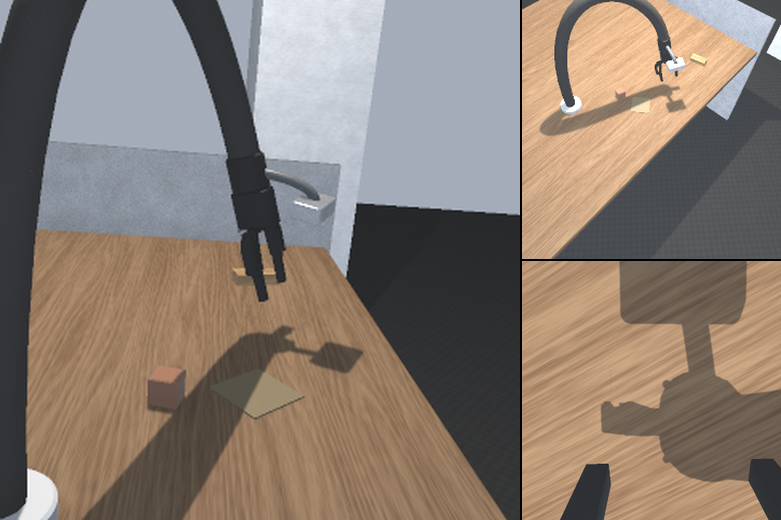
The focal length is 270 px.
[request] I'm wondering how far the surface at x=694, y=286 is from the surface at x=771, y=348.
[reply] 65 mm
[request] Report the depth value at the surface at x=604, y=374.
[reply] 188 mm
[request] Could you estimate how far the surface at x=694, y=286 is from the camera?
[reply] 179 mm
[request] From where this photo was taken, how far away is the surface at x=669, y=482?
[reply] 189 mm
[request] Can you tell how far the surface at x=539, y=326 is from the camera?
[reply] 190 mm
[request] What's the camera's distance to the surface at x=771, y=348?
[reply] 176 mm
